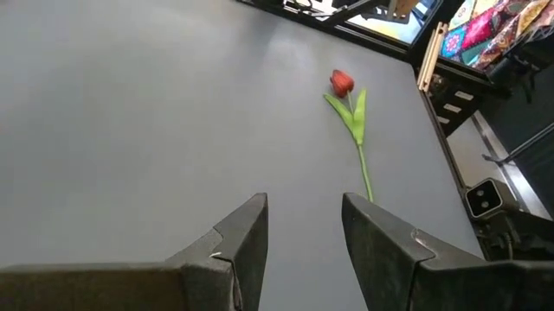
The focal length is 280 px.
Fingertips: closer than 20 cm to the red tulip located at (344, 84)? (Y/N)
N.
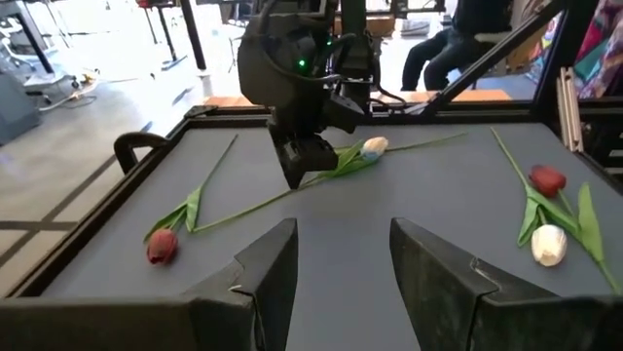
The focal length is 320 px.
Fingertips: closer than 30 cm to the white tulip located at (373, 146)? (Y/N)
N.
